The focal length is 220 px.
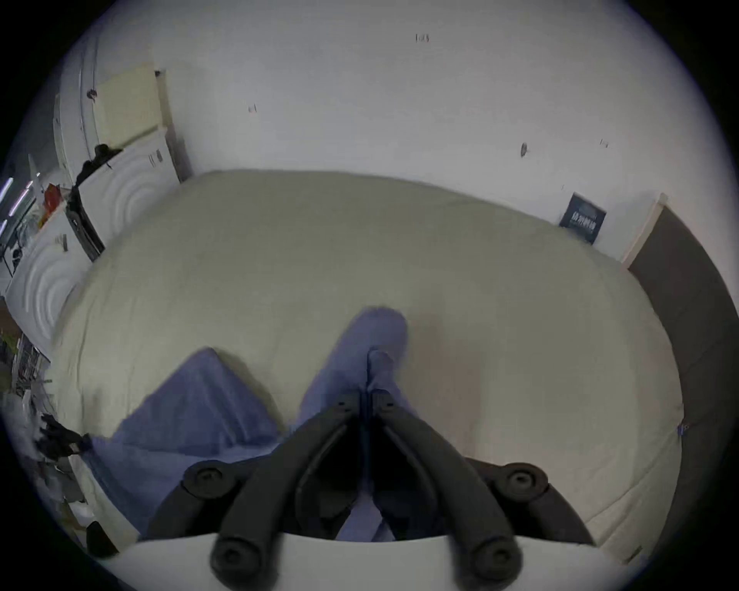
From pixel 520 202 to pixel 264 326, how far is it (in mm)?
777

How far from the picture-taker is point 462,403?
0.680 ft

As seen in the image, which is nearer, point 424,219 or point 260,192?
point 424,219

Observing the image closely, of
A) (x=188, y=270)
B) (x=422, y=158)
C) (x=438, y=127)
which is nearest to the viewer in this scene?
(x=188, y=270)

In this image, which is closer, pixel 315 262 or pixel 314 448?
pixel 314 448

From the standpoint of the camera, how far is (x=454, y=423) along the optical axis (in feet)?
0.64

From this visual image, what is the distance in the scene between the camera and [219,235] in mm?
402

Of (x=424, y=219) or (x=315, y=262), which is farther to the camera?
(x=424, y=219)

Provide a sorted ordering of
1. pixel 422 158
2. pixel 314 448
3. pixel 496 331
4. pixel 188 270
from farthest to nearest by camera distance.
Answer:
pixel 422 158 → pixel 188 270 → pixel 496 331 → pixel 314 448

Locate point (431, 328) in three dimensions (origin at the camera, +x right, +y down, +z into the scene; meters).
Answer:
(0.078, 0.042, 0.267)

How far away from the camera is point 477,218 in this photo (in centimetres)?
45.7

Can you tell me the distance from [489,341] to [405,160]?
23.74 inches

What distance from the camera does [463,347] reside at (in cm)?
25.0

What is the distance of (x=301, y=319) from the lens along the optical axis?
272mm

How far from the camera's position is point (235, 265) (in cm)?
33.6

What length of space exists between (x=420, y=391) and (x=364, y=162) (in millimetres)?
704

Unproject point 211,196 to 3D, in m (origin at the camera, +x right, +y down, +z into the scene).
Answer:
(-0.538, -0.337, 0.565)

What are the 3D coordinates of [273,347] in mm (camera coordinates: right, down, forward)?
(-118, 63, 246)

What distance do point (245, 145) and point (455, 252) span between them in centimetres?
95.7

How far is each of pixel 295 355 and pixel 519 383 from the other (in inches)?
10.82

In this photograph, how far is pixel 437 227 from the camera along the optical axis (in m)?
0.42

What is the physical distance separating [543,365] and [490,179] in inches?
22.76

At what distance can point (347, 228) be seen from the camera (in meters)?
0.41
